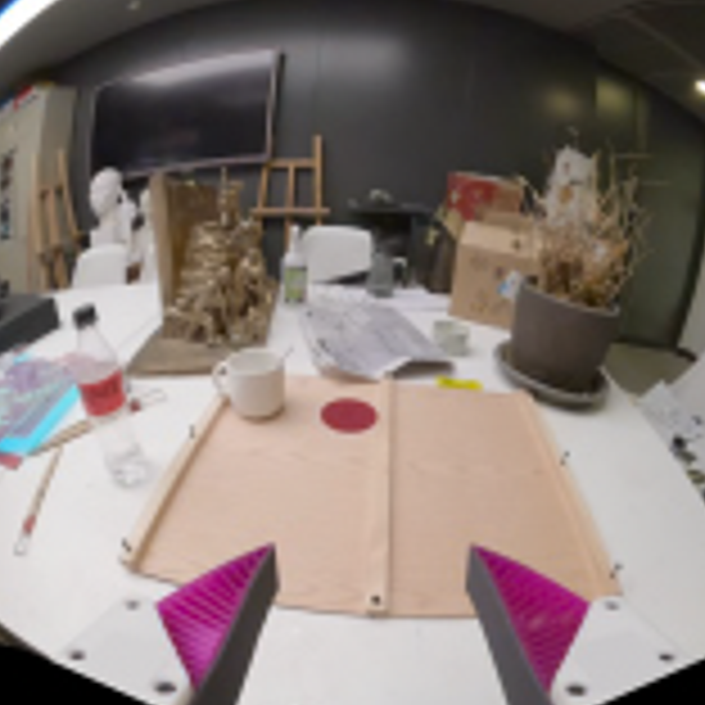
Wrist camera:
Operator: Depth of the red disc seen at (350, 418) from the viewer in cm? Just the number.
Robot: 61.6
Operator: How far off is point (508, 83) from whoever took this picture in cm? Just the number.
Robot: 212.2
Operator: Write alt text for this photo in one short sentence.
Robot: A gripper faces a cluttered white table with a wooden board, a mug, a bottle and a potted dried plant.
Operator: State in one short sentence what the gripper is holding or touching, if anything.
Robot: The gripper is open and isn't holding anything.
Operator: camera distance: the point seen at (368, 499) less than point (549, 341)?
Robot: yes
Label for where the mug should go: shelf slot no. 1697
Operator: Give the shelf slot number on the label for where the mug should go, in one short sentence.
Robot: The mug should go in shelf slot no. 1697.
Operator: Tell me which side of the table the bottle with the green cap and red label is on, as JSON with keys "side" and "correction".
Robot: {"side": "left", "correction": "The cap of the bottle with the red label is black, not green."}
